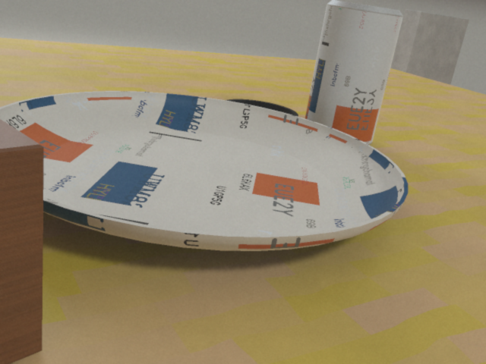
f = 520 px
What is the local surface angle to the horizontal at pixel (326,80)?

about 90 degrees

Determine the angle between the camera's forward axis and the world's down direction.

about 69 degrees

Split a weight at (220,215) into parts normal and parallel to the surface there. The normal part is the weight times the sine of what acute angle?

about 90 degrees

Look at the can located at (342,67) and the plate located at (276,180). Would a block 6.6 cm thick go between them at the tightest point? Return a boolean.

false

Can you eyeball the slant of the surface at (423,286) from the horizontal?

about 0 degrees

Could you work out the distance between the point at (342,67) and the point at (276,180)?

about 14.8 cm

